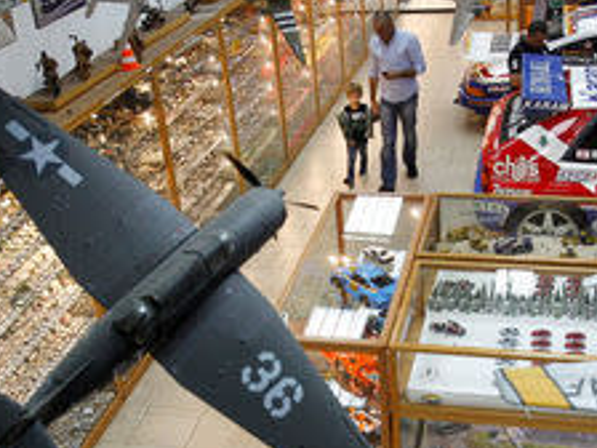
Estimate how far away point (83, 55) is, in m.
6.000
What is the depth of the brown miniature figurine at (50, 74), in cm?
566.8
